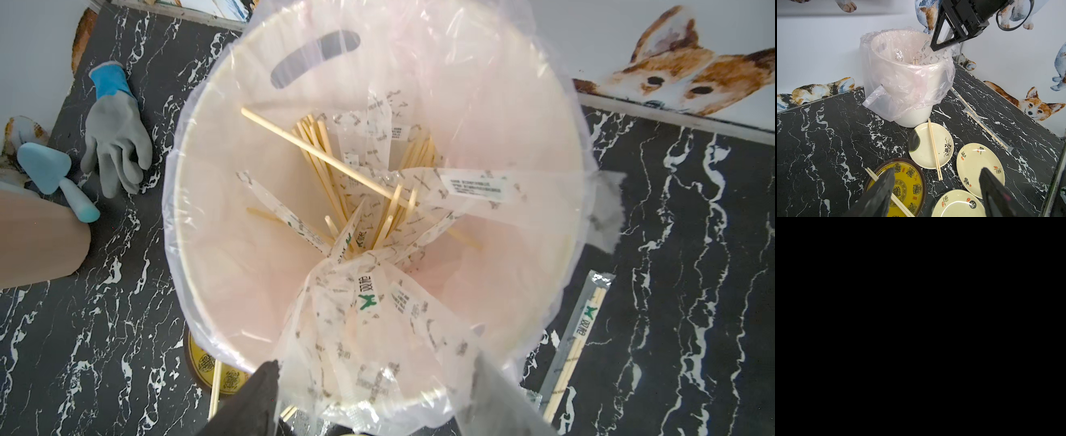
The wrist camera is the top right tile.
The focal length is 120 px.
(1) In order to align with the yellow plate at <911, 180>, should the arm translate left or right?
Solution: left
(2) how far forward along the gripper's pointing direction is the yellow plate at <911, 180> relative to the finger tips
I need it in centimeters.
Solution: 14.5
